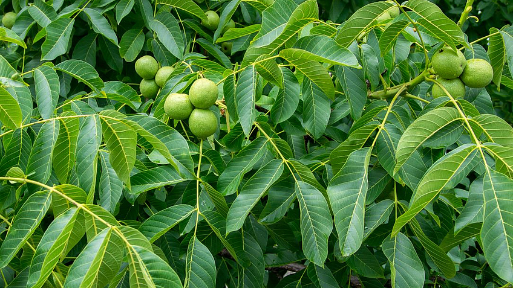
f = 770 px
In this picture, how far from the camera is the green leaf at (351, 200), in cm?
87.3
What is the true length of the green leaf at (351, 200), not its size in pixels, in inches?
4.7
